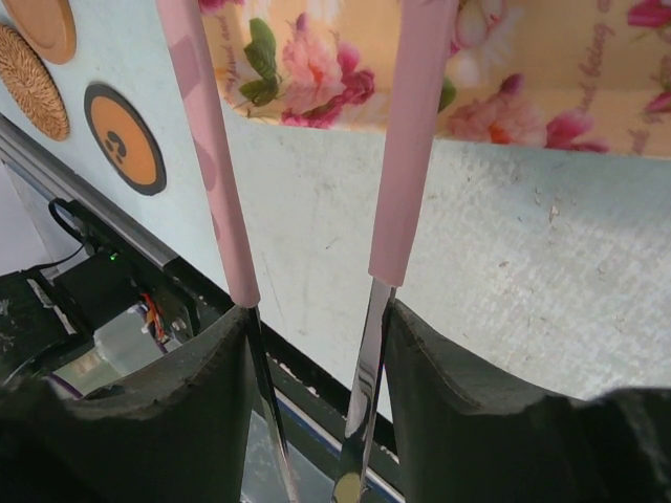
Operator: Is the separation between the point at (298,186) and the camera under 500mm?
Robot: yes
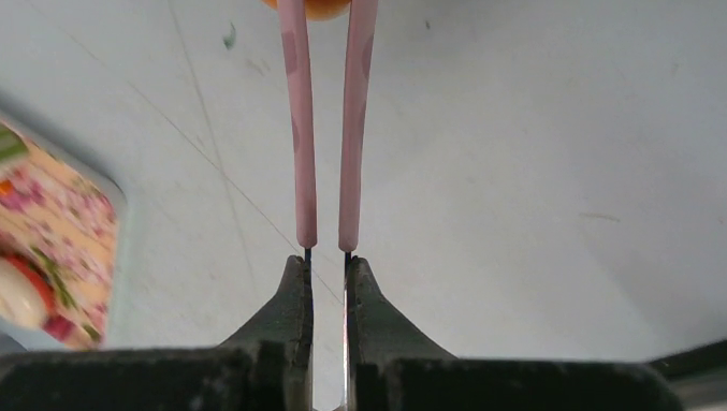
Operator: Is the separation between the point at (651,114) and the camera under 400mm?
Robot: yes
